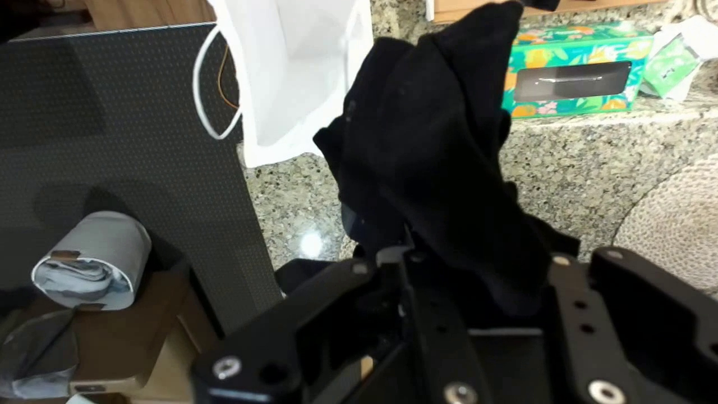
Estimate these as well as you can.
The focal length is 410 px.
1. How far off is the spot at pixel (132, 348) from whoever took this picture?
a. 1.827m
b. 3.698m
a
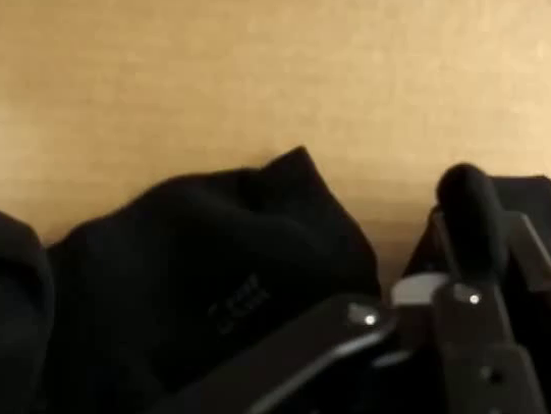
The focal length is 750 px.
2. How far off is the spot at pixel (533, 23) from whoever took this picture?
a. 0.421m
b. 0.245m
b
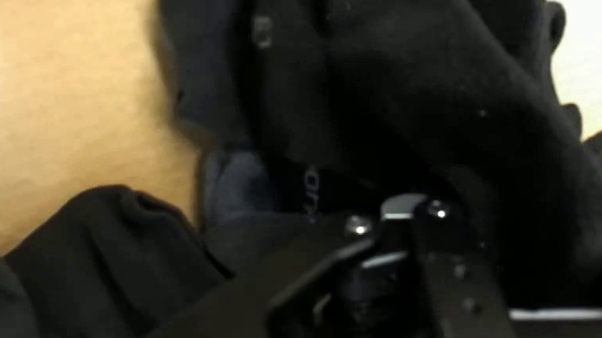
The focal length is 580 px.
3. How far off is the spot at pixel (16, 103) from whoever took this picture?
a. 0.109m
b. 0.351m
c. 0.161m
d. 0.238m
d
